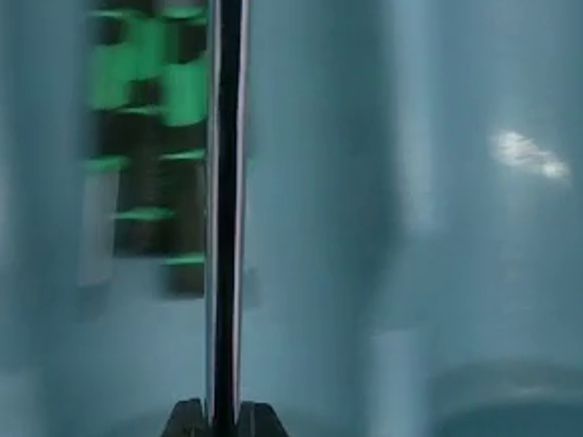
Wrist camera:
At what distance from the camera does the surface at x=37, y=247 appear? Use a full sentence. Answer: The surface at x=37, y=247 is at a depth of 0.239 m.
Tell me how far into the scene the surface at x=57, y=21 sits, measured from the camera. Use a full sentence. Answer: Looking through the camera, the surface at x=57, y=21 is about 0.245 m away.
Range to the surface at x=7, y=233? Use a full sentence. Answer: From where the picture was taken, the surface at x=7, y=233 is about 0.235 m away.
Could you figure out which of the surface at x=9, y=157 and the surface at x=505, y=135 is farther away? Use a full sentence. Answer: Depth comparison of the surface at x=9, y=157 and the surface at x=505, y=135: the farther is the surface at x=505, y=135.
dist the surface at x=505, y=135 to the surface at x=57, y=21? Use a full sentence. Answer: The Euclidean distance from the surface at x=505, y=135 to the surface at x=57, y=21 measures 0.162 m.
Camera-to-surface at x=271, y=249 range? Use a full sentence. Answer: The surface at x=271, y=249 has a depth from the camera of 0.271 m.
